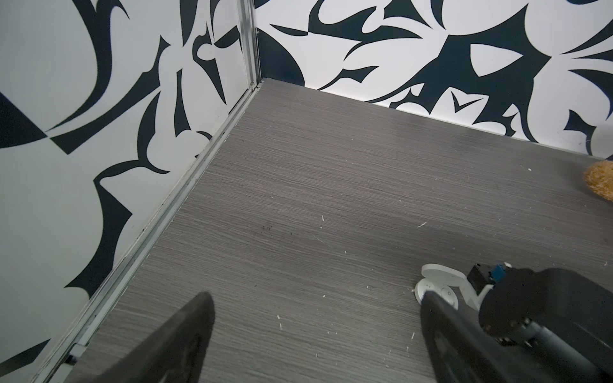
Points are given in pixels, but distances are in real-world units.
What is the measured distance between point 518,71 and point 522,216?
0.335m

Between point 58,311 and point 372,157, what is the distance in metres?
0.565

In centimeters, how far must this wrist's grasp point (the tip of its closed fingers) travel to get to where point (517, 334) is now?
14.6

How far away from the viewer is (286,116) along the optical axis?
21.45 inches

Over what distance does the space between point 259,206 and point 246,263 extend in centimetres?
9.6

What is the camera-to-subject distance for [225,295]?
30.6 cm

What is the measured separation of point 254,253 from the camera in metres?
0.343

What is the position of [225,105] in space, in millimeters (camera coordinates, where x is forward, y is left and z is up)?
(573, 238, 195)

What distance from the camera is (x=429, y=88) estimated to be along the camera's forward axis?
1.933 feet

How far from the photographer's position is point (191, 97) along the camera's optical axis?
442mm

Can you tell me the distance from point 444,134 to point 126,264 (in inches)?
28.90

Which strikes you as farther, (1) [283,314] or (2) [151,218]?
(2) [151,218]

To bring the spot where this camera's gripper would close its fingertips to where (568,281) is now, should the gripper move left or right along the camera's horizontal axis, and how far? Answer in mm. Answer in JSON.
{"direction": "right", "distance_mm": 158}

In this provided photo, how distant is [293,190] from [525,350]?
1.127ft

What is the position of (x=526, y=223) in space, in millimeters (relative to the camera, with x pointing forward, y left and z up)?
(431, -425, -78)

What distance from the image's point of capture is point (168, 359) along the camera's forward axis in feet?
0.225

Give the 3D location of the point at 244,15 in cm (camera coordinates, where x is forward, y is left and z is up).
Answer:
(53.5, 17.6, 39.1)

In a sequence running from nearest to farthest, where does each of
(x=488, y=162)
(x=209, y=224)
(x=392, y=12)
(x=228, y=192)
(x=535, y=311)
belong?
(x=535, y=311)
(x=209, y=224)
(x=228, y=192)
(x=392, y=12)
(x=488, y=162)

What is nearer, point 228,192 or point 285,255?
point 285,255

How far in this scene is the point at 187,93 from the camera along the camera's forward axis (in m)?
0.426

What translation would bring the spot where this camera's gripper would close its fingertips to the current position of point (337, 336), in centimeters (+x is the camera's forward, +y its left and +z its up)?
(19.8, -3.2, -14.5)

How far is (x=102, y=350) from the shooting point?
26.0 centimetres

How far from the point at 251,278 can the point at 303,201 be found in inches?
5.97

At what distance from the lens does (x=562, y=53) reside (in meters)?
0.478

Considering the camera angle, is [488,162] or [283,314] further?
[488,162]

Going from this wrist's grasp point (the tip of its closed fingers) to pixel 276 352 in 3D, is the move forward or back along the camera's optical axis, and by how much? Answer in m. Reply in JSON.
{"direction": "forward", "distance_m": 0.181}

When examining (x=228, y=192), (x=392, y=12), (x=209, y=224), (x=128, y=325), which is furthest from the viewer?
(x=392, y=12)
